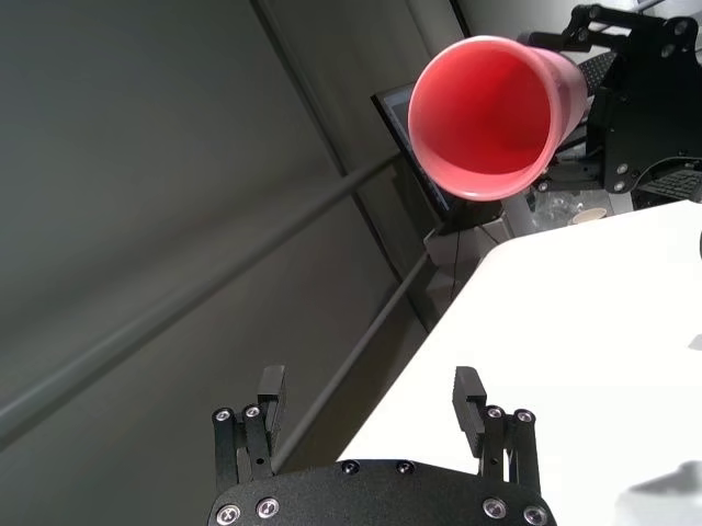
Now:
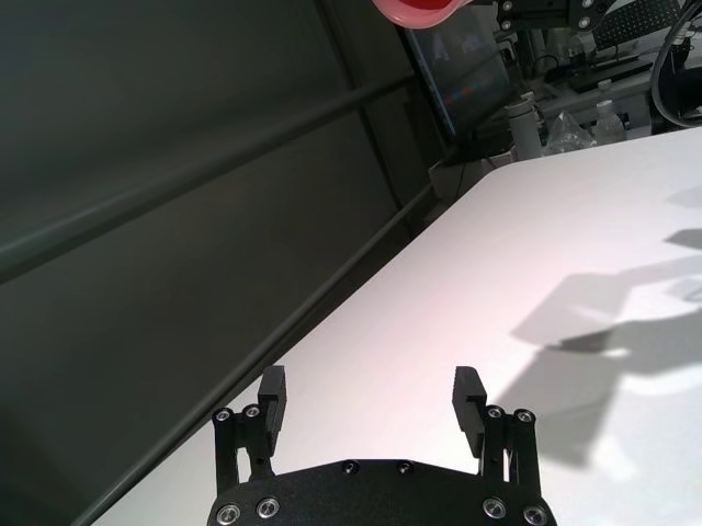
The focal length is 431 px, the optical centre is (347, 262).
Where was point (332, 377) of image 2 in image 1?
hidden
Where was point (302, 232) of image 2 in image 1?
[308, 316]
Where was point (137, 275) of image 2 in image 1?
[152, 387]
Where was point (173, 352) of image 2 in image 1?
[192, 463]
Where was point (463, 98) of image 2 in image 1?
hidden
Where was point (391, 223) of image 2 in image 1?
[395, 298]
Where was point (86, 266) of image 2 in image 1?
[101, 387]
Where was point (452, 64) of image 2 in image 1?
hidden
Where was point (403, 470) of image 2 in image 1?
on the gripper
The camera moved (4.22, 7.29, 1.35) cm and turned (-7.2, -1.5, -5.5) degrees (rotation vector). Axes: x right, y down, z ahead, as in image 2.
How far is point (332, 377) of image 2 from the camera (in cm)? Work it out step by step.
In image 1: hidden, so can't triangulate
Depth ≈ 42.6 cm
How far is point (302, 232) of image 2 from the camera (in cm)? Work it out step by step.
In image 1: (308, 316)
Lens distortion: small
Corrected for the turn = (308, 316) rotated by (7.2, 1.5, 5.5) degrees = (317, 258)
Disparity in y = 258 - 232 = 26 px
Pixels from centre = 258 - 262 = -4 px
Depth = (focal length × move down - pixels from centre × move ahead) / disparity = (431 × 7.29 - (-4) × 1.35) / 26 = (3141.99 - (-5.4)) / 26 = 3147.39 / 26 = 121.1 cm
